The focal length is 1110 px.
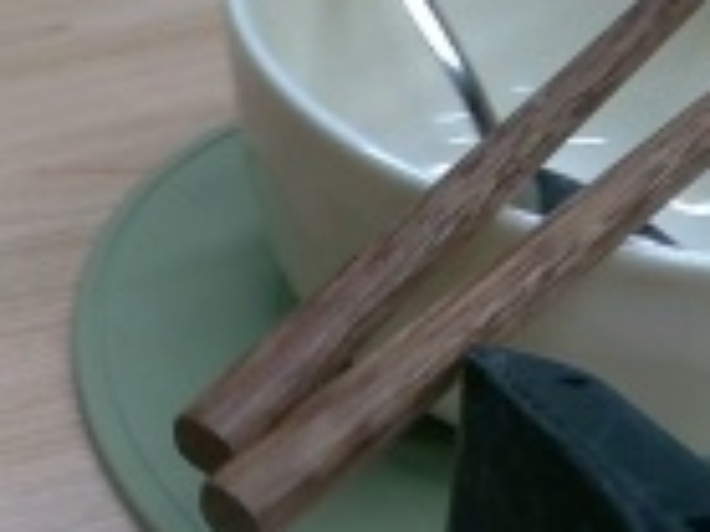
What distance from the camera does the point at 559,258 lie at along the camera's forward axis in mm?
125

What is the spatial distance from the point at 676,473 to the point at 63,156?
0.618ft

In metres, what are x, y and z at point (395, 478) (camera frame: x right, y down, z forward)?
(0.006, 0.035, 0.185)

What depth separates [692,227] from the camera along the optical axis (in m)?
0.229

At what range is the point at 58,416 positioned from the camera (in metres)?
0.189

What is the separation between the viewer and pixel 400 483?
0.185 meters

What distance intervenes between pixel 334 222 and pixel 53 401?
0.070m

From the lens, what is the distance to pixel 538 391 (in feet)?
0.305

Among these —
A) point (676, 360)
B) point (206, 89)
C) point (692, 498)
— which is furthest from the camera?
point (206, 89)

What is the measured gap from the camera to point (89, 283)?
20.9 cm

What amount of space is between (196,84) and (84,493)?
0.410ft

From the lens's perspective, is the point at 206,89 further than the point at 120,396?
Yes

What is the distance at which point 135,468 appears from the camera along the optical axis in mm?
179

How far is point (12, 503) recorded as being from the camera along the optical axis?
17.3 cm

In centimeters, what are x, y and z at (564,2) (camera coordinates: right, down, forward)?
(3.8, -4.9, 23.0)

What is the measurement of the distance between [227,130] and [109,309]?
63 mm

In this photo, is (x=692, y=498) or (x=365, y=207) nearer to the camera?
(x=692, y=498)

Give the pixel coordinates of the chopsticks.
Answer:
(247,462)
